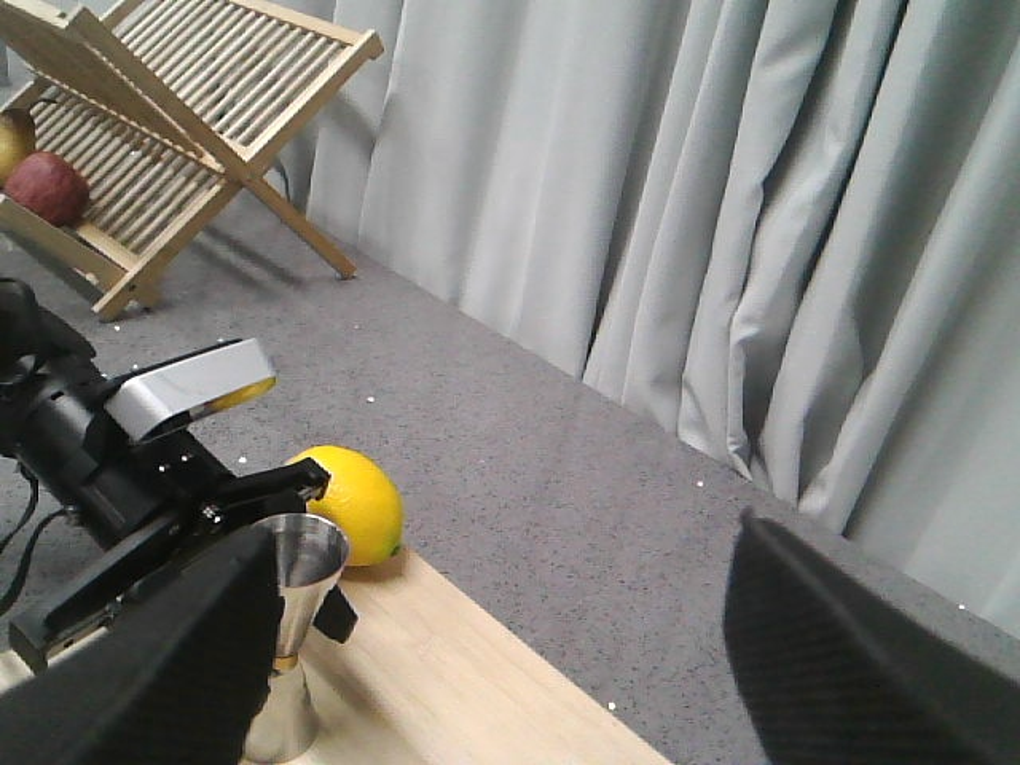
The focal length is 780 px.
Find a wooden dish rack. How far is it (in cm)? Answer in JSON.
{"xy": [174, 113], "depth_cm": 68.3}
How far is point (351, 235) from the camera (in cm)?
101.4
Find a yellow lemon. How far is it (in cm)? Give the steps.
Position in the image: (359, 501)
Endpoints: (313, 446), (394, 554)
Span in pixels = √((394 − 313)² + (554 − 446)²) = 135 px
Real span ≈ 8.3 cm
Distance = focal length × real span / span in pixels = 780 × 8.3 / 135 = 48.0 cm
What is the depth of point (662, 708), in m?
0.464
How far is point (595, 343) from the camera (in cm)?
81.3
